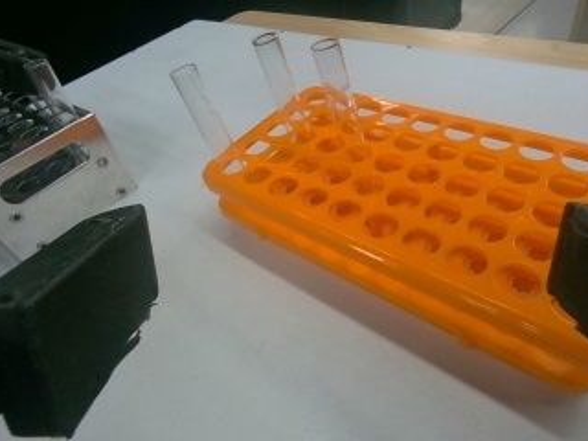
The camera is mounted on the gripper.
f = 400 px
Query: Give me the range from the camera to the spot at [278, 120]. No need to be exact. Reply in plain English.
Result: Its depth is about 29 cm.
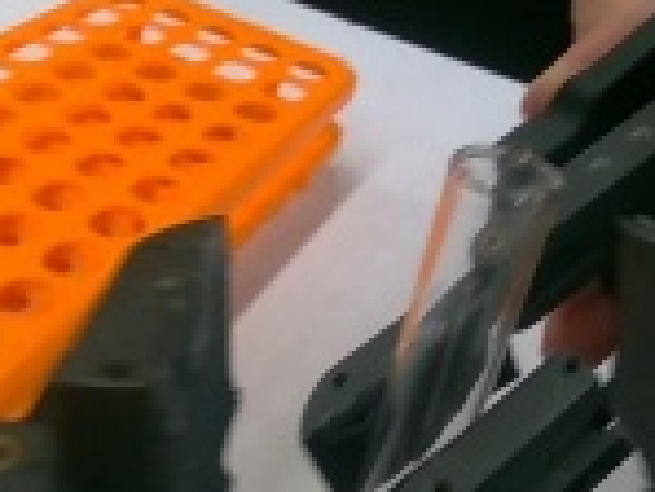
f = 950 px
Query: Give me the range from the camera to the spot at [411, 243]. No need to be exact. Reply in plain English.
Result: Its depth is about 39 cm.
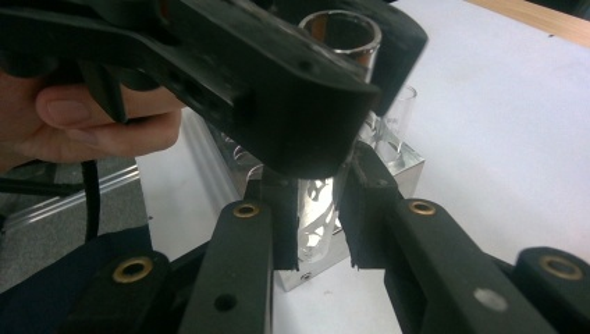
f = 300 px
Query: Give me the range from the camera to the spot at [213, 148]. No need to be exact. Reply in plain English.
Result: Its depth is about 30 cm.
